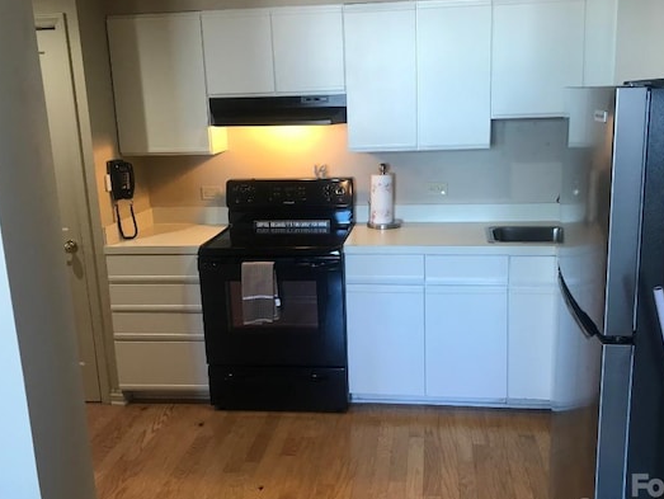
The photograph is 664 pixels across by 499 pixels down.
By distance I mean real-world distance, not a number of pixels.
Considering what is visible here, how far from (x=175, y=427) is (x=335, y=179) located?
156cm

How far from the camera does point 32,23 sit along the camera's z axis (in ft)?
4.91

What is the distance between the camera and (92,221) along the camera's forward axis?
3.40 metres

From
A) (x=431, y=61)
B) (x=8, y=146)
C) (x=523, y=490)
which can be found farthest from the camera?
(x=431, y=61)

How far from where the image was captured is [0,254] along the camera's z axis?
1.33m

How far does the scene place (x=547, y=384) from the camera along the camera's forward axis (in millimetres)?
3197

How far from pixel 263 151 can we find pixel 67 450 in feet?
7.91

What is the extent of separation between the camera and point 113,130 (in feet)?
11.4

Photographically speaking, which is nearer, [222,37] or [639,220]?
[639,220]

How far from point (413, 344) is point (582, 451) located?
1584 millimetres

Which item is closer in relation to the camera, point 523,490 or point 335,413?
point 523,490

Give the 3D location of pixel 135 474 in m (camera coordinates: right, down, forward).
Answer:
(-0.88, 1.01, 2.94)

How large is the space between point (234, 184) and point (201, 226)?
0.34 meters

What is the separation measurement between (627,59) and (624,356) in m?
1.86

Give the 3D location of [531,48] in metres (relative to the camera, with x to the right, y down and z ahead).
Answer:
(0.98, -0.98, 3.11)

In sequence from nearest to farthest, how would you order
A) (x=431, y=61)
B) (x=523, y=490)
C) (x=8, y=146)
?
(x=8, y=146) → (x=523, y=490) → (x=431, y=61)

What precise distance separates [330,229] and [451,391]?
1085mm

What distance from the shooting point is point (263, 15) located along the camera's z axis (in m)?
3.27

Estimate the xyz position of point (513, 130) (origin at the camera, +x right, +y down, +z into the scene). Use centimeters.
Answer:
(99, -65, 348)

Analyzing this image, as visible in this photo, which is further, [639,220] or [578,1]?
[578,1]

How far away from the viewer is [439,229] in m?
3.50

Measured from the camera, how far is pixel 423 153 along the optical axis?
359 cm

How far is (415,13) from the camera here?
3.15 m
